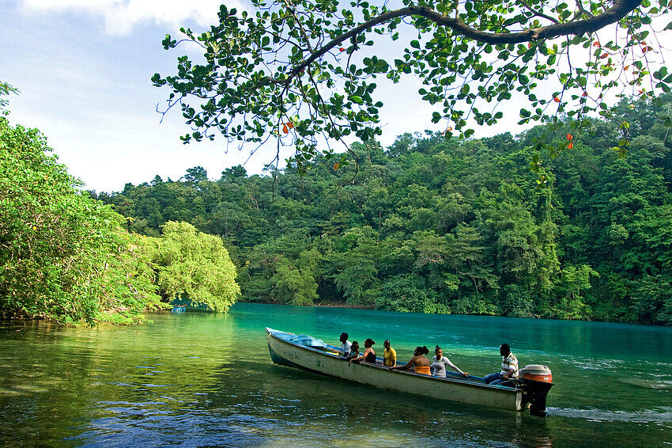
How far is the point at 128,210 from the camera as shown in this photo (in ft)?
248

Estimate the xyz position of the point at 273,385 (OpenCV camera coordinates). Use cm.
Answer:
(-154, 402, 1246)

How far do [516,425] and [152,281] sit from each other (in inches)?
1298

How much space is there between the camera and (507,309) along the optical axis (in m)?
51.4

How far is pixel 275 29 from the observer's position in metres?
5.56

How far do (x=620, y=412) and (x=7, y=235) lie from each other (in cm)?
1531

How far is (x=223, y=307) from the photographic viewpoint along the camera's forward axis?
39012 millimetres

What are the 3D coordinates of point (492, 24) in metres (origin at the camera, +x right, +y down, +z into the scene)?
(1.66, -2.12, 5.17)

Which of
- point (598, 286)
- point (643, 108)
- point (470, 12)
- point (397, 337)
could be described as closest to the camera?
point (470, 12)

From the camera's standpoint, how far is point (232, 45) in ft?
17.5

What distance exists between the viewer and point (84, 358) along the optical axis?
47.9 feet

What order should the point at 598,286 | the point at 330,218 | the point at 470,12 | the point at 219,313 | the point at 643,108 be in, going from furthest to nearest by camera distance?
the point at 330,218 > the point at 643,108 > the point at 598,286 > the point at 219,313 > the point at 470,12

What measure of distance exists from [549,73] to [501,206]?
162ft

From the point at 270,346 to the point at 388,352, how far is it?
15.5 feet

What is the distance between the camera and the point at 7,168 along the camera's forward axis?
12947 mm

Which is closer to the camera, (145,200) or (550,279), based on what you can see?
(550,279)

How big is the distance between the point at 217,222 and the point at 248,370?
198ft

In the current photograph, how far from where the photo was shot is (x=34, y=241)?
13.0 meters

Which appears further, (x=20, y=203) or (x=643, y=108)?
(x=643, y=108)

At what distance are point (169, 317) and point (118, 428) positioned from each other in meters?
25.9

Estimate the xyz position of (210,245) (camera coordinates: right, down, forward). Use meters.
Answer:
(-10.57, 1.82, 42.09)

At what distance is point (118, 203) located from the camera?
253 ft

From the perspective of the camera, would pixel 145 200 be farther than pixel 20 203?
Yes
